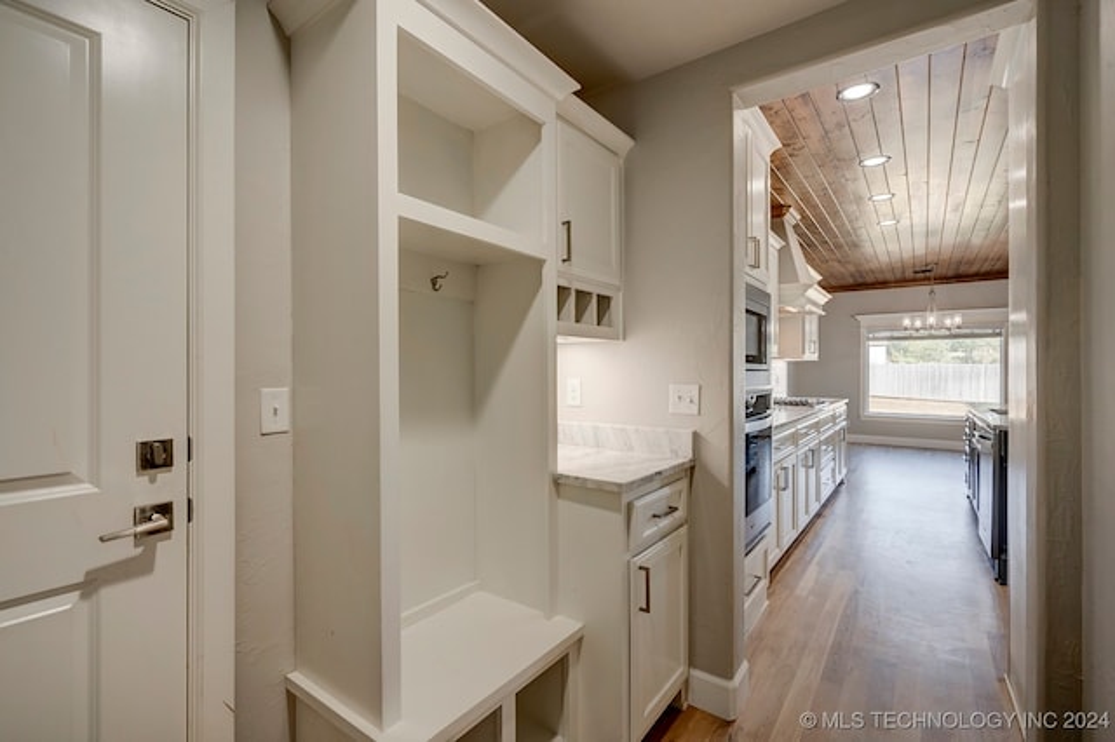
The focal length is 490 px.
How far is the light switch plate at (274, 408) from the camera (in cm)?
132.7
